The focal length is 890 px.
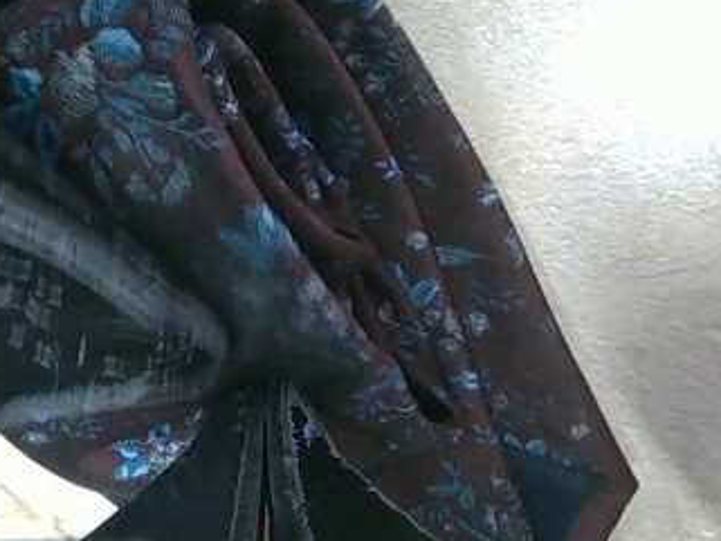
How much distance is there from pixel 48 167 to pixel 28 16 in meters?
0.021

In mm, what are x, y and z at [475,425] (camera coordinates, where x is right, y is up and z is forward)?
(18, -25, 143)

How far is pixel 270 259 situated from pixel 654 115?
76mm

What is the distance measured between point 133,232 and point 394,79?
0.174 ft

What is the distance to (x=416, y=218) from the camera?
137mm

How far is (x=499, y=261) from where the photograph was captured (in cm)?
15.2

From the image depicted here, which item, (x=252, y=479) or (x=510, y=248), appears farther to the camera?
(x=510, y=248)

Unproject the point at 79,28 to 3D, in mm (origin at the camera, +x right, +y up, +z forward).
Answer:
(-32, 28, 99)

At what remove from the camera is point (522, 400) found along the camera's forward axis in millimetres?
154

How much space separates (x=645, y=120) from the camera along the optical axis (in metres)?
0.149

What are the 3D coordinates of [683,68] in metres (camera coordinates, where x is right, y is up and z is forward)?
(0.051, 0.032, 0.147)

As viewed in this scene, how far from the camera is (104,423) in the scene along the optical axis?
133mm

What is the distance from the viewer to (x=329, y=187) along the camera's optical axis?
0.130 m

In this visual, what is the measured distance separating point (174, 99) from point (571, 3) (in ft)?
0.252

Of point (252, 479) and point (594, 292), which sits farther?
point (594, 292)

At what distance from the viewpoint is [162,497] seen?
9.1 cm

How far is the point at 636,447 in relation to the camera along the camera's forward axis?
6.54 inches

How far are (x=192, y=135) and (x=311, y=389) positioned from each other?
42 millimetres

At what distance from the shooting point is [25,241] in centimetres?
8.7

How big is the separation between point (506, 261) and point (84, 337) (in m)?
0.076

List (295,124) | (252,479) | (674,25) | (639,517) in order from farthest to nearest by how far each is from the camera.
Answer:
(639,517) → (674,25) → (295,124) → (252,479)

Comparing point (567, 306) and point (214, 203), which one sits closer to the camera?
point (214, 203)

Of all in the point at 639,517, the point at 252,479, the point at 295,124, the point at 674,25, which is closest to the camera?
the point at 252,479
